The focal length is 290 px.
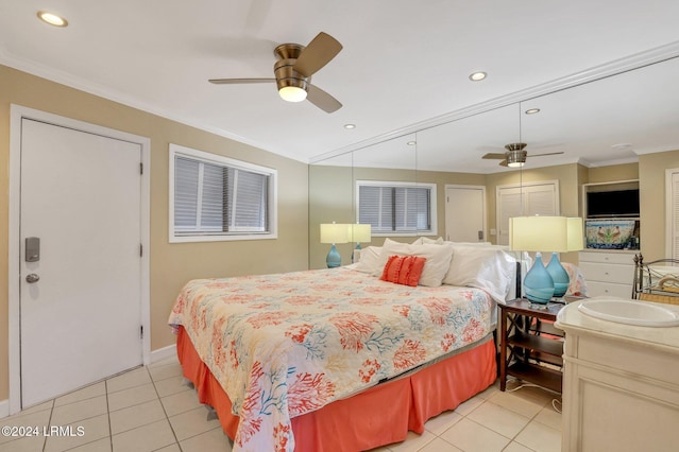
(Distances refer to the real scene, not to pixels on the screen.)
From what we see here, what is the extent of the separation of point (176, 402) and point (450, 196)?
3135 mm

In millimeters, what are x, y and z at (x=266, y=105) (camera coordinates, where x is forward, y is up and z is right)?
(2892, 1193, -726)

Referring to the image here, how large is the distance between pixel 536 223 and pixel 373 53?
1.73m

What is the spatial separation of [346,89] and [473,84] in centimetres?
107

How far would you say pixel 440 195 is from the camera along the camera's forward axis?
329 centimetres

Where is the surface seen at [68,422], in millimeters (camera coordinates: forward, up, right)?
(2007, -1349, -1855)

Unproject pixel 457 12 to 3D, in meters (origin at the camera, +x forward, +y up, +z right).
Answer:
(1.65, 1.21, 0.67)

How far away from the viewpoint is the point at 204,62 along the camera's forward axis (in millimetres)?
2179

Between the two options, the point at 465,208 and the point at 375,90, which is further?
the point at 465,208

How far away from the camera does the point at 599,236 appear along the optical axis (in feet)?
7.51

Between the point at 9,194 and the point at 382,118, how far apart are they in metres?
3.22

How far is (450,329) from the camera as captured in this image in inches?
80.4

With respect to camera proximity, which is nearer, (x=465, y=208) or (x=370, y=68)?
(x=370, y=68)

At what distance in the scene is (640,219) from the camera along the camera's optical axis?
2116 millimetres

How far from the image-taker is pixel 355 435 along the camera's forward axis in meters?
1.60

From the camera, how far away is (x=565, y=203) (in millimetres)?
2422

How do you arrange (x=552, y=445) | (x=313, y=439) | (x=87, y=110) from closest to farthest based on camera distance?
(x=313, y=439) < (x=552, y=445) < (x=87, y=110)

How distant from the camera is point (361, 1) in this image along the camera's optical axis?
1595mm

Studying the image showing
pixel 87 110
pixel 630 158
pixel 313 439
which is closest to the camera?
pixel 313 439

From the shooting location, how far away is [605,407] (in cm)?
116

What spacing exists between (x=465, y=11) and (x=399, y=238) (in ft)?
7.72

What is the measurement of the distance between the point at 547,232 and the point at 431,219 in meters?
1.25

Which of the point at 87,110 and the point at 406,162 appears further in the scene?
the point at 406,162
